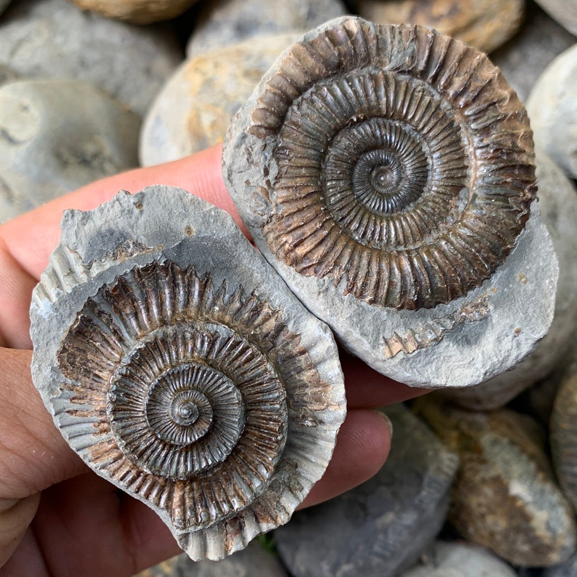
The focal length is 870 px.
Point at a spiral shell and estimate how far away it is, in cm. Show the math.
Pixel: (188, 371)
Edge pixels: (78, 213), (280, 521)
Size in the image = √((280 - 78)² + (521 - 213)²) = 368 px
Actual size ≈ 6.3 cm
Depth = focal length × actual size / size in the image = 870 × 6.3 / 368 = 14.9 cm
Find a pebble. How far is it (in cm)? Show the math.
Pixel: (205, 97)
Edge pixels: (140, 157), (297, 33)
Size in the image = √((297 - 140)² + (157 - 33)²) = 200 px
Actual size ≈ 4.8 cm
Depth = focal length × actual size / size in the image = 870 × 4.8 / 200 = 20.9 cm
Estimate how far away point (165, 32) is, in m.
0.242
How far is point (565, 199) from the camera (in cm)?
19.9
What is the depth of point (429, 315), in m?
0.160
